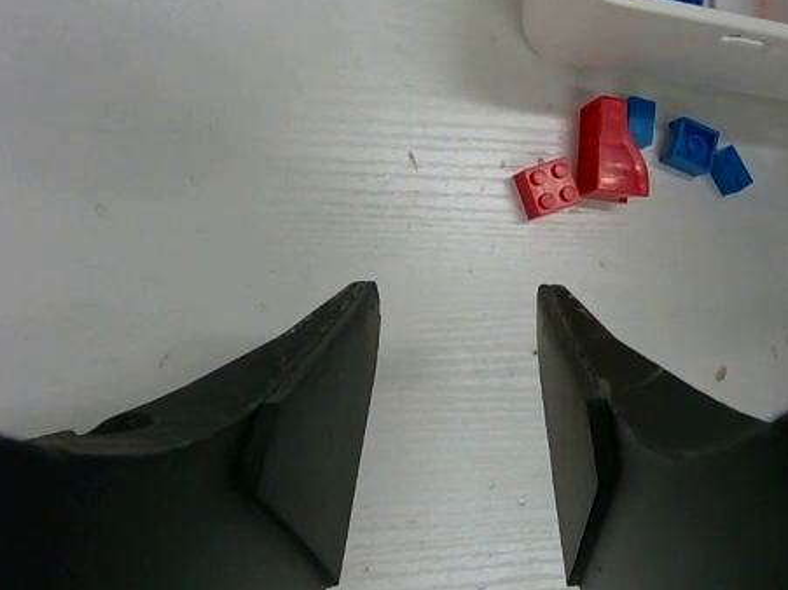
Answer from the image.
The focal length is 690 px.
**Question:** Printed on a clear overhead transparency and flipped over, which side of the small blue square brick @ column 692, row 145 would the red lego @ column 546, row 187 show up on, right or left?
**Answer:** right

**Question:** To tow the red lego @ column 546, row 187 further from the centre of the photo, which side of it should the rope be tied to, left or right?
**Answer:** right

